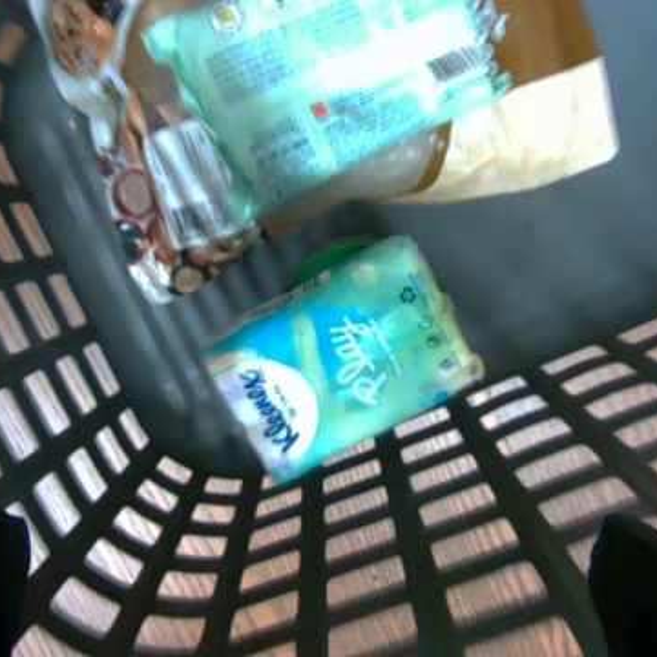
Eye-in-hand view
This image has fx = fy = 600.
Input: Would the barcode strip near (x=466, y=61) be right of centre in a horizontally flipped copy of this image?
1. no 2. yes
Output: 1
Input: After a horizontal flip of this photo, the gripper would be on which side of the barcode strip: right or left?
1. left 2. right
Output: 2
